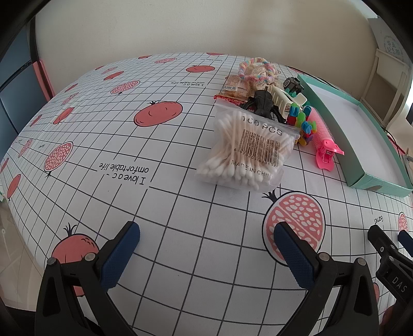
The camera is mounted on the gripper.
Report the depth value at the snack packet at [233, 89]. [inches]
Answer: 7.5 inches
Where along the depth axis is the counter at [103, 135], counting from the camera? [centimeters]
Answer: 18.3 centimeters
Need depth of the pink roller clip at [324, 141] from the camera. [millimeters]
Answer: 135 millimeters
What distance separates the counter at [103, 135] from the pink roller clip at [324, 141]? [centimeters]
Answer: 27.8 centimeters
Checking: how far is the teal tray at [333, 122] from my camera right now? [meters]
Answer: 0.160 meters
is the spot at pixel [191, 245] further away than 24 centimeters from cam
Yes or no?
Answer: no
